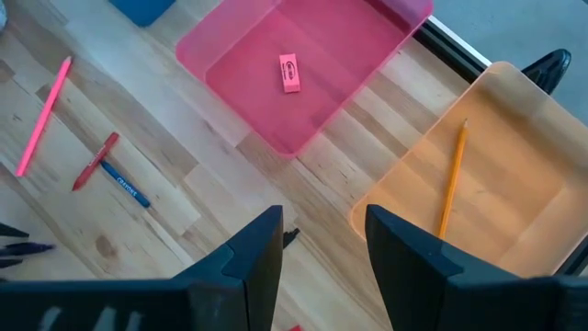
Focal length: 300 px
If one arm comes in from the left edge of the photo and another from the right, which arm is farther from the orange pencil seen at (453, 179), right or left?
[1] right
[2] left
[2]

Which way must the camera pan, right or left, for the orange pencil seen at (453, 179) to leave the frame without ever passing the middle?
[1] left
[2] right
[1]

